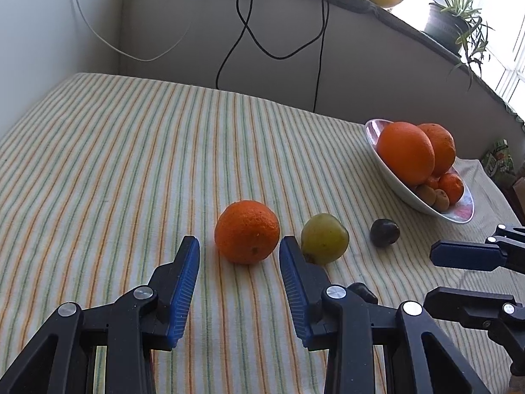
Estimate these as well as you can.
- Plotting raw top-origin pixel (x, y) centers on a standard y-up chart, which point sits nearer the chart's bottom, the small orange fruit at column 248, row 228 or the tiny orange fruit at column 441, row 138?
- the tiny orange fruit
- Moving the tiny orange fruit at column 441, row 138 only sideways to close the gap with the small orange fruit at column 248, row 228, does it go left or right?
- left
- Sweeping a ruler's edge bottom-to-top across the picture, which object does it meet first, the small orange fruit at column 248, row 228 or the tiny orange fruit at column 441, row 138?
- the small orange fruit
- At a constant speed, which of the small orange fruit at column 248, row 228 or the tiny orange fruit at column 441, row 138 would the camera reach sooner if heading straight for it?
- the small orange fruit
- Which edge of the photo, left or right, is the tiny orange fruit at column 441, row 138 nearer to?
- right
